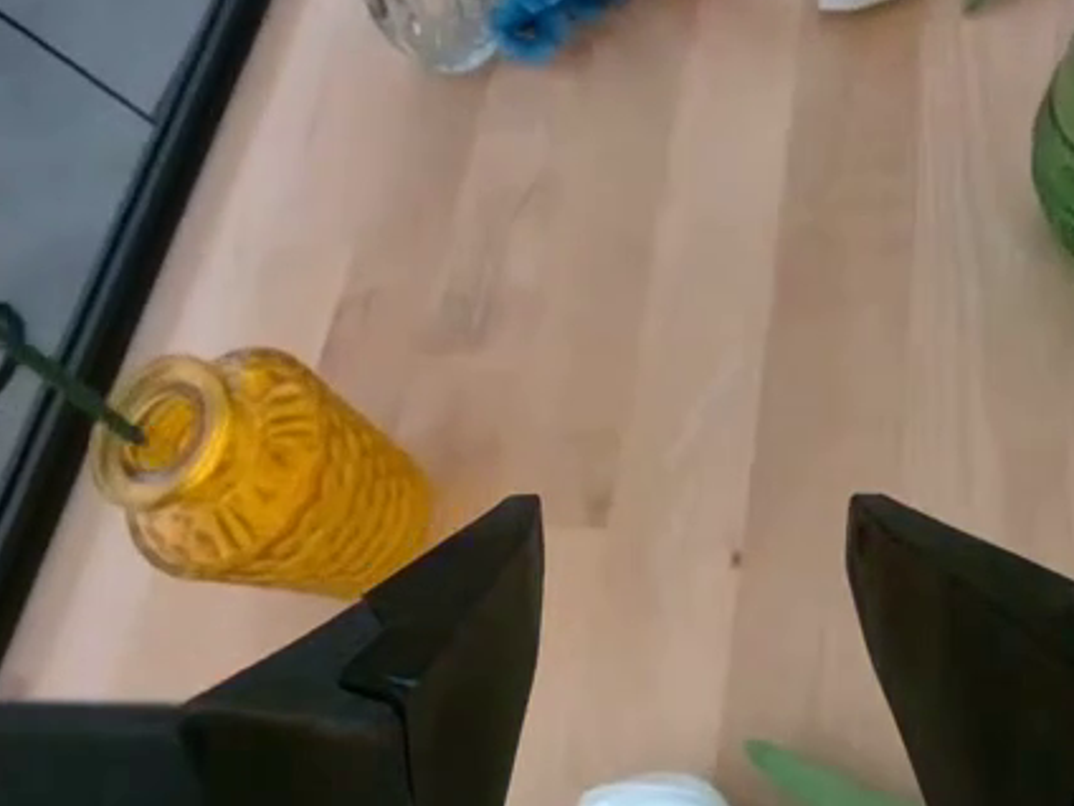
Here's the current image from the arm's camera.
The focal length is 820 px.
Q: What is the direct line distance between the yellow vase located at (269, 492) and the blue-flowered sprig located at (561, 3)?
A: About 257 mm.
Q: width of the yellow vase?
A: About 68 mm.
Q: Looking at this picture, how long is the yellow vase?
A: About 106 mm.
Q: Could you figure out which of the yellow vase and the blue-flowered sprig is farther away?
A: The blue-flowered sprig.
